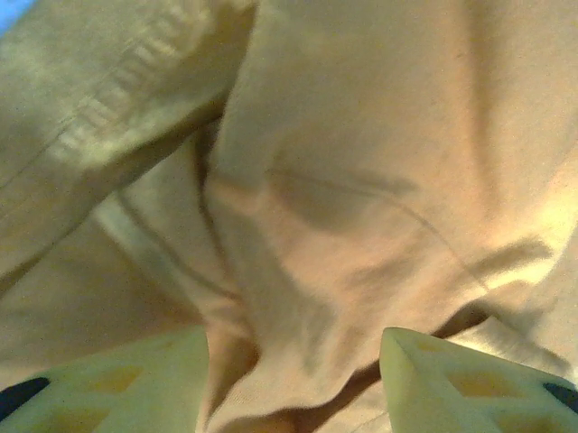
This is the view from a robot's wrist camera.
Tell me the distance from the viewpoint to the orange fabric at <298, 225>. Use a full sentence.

The scene depth at the orange fabric at <298, 225> is 110 mm.

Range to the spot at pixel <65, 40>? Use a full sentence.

The camera sees the spot at pixel <65, 40> at a depth of 80 mm.

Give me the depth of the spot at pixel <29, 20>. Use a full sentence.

From the viewpoint of this photo, the spot at pixel <29, 20> is 77 mm away.

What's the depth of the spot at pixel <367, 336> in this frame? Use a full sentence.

The spot at pixel <367, 336> is at a depth of 133 mm.

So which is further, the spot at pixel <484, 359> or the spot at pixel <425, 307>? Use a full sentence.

When the spot at pixel <484, 359> and the spot at pixel <425, 307> are compared by camera distance, the farther is the spot at pixel <425, 307>.

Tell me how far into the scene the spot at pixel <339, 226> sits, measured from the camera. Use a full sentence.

The image puts the spot at pixel <339, 226> at a depth of 115 mm.

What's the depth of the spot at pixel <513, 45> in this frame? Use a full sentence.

In this image, the depth of the spot at pixel <513, 45> is roughly 101 mm.

